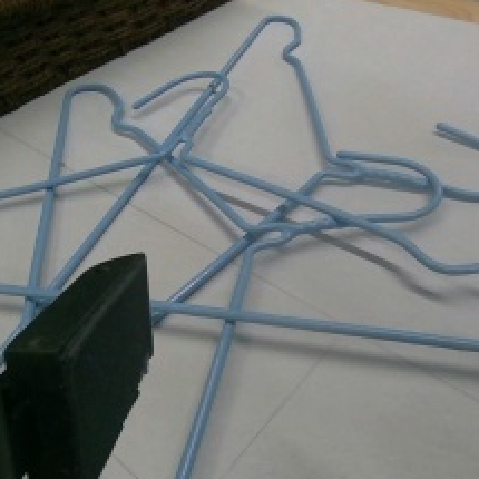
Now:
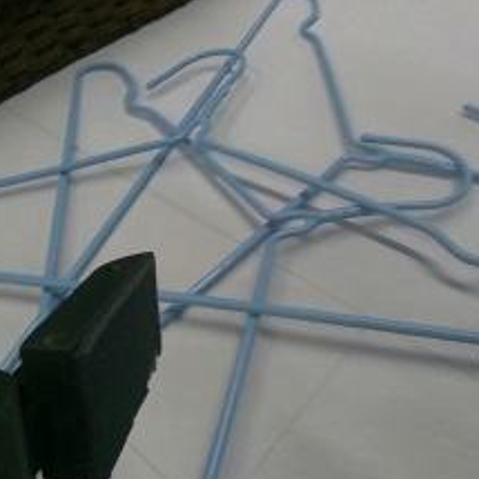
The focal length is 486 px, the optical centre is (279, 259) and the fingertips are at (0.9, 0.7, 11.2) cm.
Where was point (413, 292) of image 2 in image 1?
[385, 301]
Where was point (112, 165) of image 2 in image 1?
[97, 181]
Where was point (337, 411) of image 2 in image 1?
[309, 413]
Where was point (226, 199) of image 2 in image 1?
[206, 212]
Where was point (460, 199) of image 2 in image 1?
[430, 212]
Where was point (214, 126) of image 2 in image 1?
[196, 143]
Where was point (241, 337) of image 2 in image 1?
[217, 343]
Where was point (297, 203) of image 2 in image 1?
[275, 216]
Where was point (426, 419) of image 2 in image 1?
[396, 421]
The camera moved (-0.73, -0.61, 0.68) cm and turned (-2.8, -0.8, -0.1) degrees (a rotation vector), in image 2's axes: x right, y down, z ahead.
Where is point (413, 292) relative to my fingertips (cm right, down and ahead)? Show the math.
Same point in image 1: (385, 301)
Lens distortion: small
Without the rotation = (385, 301) rotated by (2.8, 0.8, 0.1) degrees = (392, 277)
Parallax in x = 392 - 413 = -21 px
Pixels from centre = 392 - 279 = 113 px
Depth = (focal length * move right - pixels from centre * move ahead) / parallax = (486 * (-0.73) - 113 * 0.68) / (-21) = (-354.78 - 76.84) / (-21) = -431.62 / (-21) = 20.6 cm
Right of the camera = (x - centre x) * depth / focal length = (413 - 279) * 20.6 / 486 = 5.7 cm
Down from the camera = (y - centre y) * depth / focal length = (292 - 259) * 20.6 / 486 = 1.4 cm
From the fingertips = (right, down, depth) - fingertips = (5.7, 1.4, 20.6) - (0.9, 0.7, 11.2) = (4.8, 0.7, 9.4) cm
Would the fingertips close on that exact spot? no
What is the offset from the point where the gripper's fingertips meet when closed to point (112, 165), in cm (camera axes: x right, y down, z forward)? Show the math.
Same point in image 1: (97, 181)
Lens distortion: small
Without the rotation = (97, 181) rotated by (2.8, 0.8, 0.1) degrees = (103, 157)
Parallax in x = 103 - 112 = -9 px, too small to triangulate
Depth ≈ 26.7 cm
Right of the camera = (x - centre x) * depth / focal length = (112 - 279) * 26.7 / 486 = -9.2 cm
Down from the camera = (y - centre y) * depth / focal length = (165 - 259) * 26.7 / 486 = -5.2 cm
From the fingertips = (right, down, depth) - fingertips = (-9.2, -5.2, 26.7) - (0.9, 0.7, 11.2) = (-10.1, -5.9, 15.5) cm
Would the fingertips close on that exact spot? no
